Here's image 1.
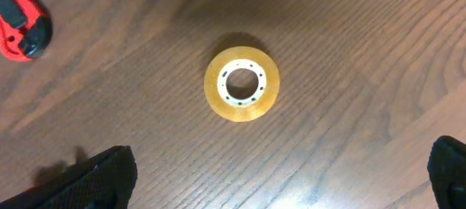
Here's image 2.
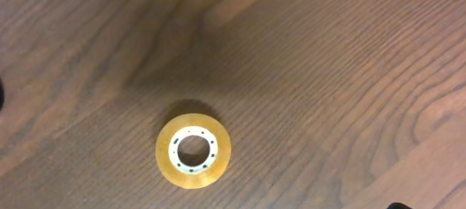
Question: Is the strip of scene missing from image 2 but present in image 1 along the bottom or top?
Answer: bottom

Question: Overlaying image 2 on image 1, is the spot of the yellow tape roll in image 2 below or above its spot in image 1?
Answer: below

